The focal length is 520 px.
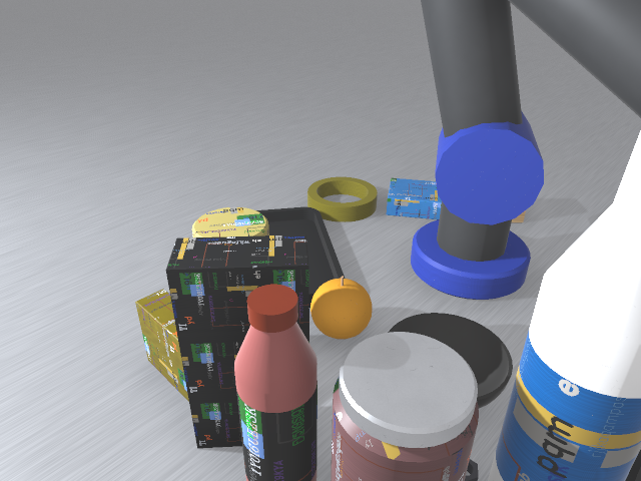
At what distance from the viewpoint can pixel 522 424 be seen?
316 millimetres

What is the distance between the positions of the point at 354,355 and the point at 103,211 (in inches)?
22.34

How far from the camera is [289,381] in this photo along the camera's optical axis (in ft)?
1.025

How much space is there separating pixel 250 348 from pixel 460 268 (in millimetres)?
328

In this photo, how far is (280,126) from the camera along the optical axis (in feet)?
3.570

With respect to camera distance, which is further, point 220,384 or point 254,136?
point 254,136

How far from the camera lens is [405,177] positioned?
867 millimetres

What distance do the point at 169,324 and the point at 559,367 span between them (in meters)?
0.297

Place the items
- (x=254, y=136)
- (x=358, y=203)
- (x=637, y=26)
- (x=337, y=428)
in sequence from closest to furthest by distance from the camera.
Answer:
(x=337, y=428), (x=637, y=26), (x=358, y=203), (x=254, y=136)

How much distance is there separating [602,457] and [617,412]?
0.118ft

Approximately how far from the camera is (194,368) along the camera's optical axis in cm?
36.9

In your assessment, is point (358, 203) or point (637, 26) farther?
point (358, 203)

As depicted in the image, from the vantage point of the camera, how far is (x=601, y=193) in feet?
2.685

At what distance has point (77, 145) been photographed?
3.238 feet

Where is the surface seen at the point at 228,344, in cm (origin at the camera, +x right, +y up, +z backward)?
(-6.3, -7.2, -36.0)

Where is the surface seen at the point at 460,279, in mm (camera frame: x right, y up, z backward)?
(153, -42, -569)

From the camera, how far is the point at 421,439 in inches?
10.62

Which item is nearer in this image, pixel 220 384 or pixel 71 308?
pixel 220 384

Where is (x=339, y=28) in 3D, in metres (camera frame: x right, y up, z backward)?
(0.077, 0.882, -2.168)

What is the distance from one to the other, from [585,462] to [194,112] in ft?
3.471

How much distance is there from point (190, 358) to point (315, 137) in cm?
73.1

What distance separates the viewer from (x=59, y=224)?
724mm

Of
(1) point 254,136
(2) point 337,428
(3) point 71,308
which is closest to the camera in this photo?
(2) point 337,428
